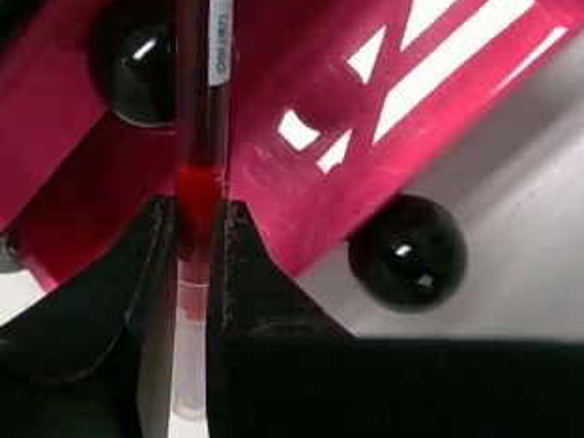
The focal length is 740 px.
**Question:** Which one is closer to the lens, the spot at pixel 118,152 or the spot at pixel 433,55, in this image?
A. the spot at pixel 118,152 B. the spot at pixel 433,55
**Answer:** B

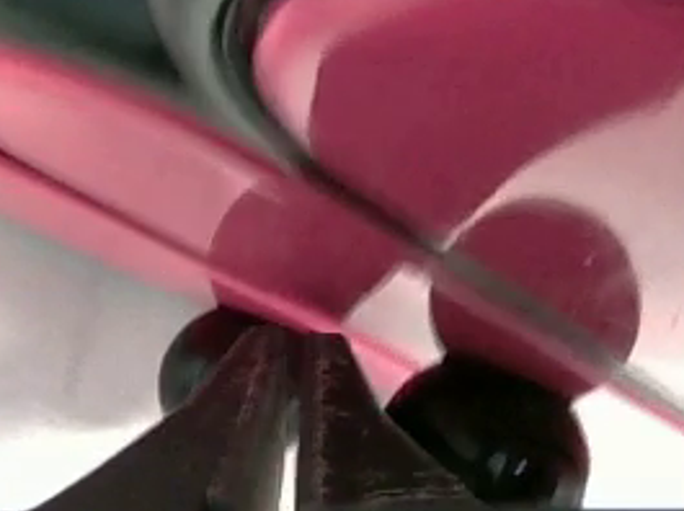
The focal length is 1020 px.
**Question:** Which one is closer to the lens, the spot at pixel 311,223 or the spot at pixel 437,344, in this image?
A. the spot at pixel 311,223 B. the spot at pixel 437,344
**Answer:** A

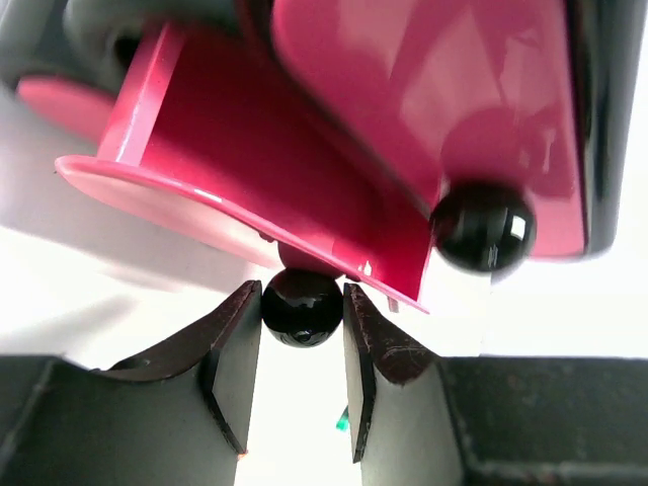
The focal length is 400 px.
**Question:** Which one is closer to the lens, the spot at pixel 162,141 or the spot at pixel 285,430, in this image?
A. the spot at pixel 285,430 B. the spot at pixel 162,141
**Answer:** B

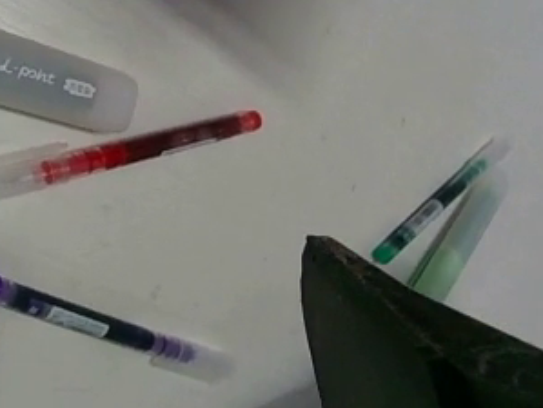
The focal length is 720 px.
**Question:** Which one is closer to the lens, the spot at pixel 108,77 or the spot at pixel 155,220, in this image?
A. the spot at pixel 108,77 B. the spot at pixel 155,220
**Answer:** A

